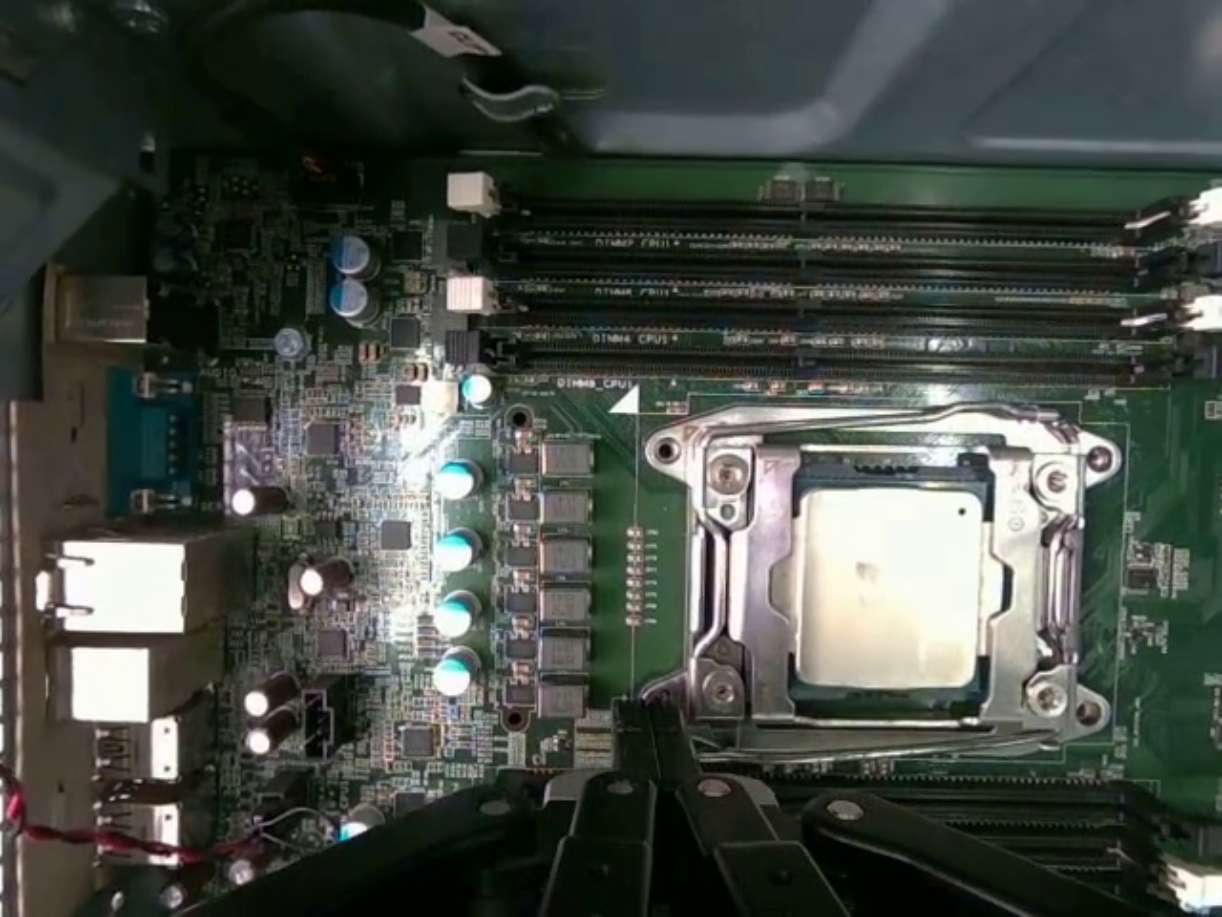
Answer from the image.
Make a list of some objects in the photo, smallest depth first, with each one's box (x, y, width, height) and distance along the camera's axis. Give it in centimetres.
blue silver capacitor: [330, 235, 50, 46]; 15.5 cm
blue silver capacitor: [328, 279, 52, 48]; 15.6 cm
blue silver capacitor: [433, 460, 48, 41]; 15.7 cm
blue silver capacitor: [433, 527, 50, 48]; 15.7 cm
metal CPU socket bracket: [643, 403, 478, 357]; 15.7 cm
blue silver capacitor: [432, 646, 47, 51]; 15.8 cm
blue serial port: [107, 369, 95, 147]; 15.9 cm
black RAM slot: [500, 229, 636, 44]; 15.9 cm
black RAM slot: [489, 300, 670, 40]; 16.0 cm
black RAM slot: [495, 258, 643, 38]; 16.0 cm
black RAM slot: [498, 250, 636, 40]; 16.1 cm
black RAM slot: [498, 348, 672, 38]; 16.2 cm
black RAM slot: [498, 277, 665, 44]; 16.2 cm
green motherboard: [139, 155, 1083, 678]; 16.5 cm

